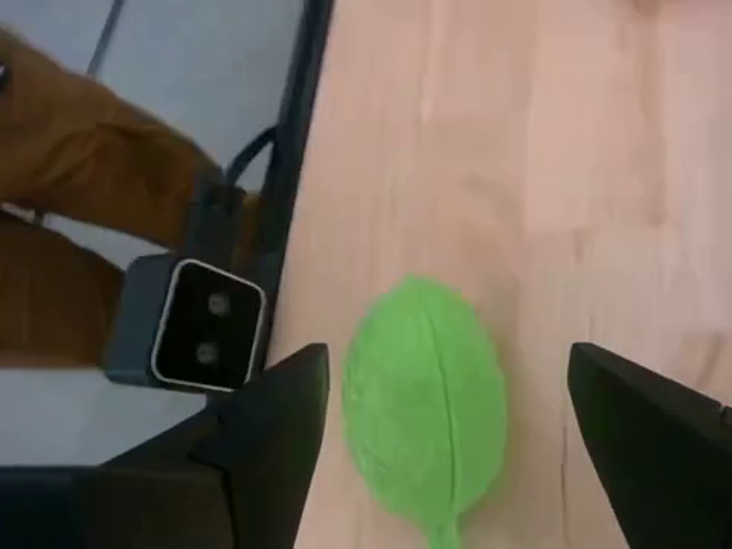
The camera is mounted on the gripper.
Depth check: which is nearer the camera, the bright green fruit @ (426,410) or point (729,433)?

Point (729,433)

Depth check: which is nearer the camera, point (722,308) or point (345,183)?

Point (722,308)

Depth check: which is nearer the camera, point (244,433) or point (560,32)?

Point (244,433)

